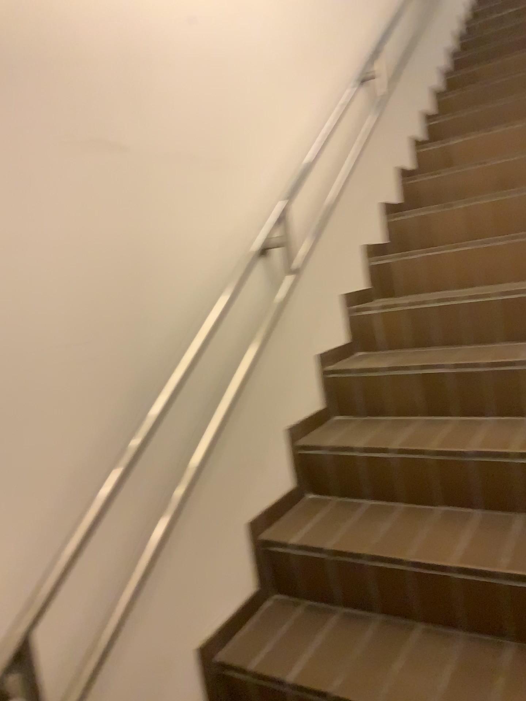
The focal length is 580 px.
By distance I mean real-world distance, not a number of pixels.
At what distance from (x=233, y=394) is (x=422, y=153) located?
7.05ft

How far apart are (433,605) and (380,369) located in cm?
77

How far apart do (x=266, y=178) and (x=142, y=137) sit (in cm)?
57

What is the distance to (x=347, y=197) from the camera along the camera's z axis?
2.41 metres

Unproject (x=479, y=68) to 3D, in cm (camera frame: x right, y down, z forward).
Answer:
(139, -176, 373)

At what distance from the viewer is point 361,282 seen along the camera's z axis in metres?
2.45

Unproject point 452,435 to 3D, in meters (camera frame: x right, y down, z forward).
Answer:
(0.55, 0.27, 1.70)

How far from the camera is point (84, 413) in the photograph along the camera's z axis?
114 centimetres

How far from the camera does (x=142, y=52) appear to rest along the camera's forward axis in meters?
1.39

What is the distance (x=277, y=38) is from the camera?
1.98 metres

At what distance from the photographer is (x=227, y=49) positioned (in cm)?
171

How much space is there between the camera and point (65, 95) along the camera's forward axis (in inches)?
46.4

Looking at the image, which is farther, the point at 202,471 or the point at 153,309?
the point at 202,471

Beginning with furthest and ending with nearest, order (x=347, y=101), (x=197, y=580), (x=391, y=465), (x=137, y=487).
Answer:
(x=347, y=101) > (x=391, y=465) > (x=197, y=580) > (x=137, y=487)

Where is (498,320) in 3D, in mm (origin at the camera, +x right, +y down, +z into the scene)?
(809, -77, 1990)

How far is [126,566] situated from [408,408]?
1088 mm

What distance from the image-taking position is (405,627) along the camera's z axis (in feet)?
4.60

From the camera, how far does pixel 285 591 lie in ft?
5.31

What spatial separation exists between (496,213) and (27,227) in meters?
2.03

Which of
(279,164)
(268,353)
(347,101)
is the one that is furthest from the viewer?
(347,101)

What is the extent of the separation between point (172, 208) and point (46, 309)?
1.57 ft

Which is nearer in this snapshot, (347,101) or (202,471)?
(202,471)

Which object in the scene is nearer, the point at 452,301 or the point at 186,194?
the point at 186,194
